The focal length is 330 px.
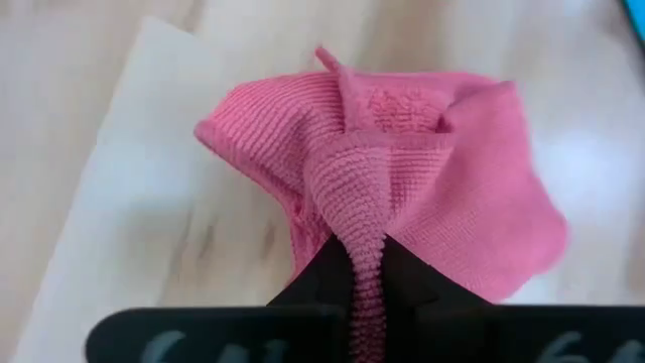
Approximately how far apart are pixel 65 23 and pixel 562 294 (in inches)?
11.30

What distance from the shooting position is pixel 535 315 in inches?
1.35

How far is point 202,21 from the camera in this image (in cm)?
13.8

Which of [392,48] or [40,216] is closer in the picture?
[40,216]

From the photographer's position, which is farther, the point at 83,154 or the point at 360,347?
the point at 83,154

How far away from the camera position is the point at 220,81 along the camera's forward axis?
14.0 cm

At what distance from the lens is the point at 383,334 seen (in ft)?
0.25

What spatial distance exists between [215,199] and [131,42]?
0.234 feet

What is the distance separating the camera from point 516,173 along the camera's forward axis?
147 mm

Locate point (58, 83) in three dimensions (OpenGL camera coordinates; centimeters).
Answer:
(-10.3, 3.9, -12.4)

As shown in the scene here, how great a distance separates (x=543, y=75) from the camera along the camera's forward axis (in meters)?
0.19

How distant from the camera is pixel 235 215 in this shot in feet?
0.47

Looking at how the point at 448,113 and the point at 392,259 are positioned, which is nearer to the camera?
the point at 392,259

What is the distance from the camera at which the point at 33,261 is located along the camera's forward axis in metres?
0.12

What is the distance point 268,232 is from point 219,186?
30mm

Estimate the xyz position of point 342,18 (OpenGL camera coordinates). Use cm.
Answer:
(0.8, 7.9, -15.5)

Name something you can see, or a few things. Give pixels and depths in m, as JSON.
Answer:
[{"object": "pink towel", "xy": [366, 252], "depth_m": 0.088}]
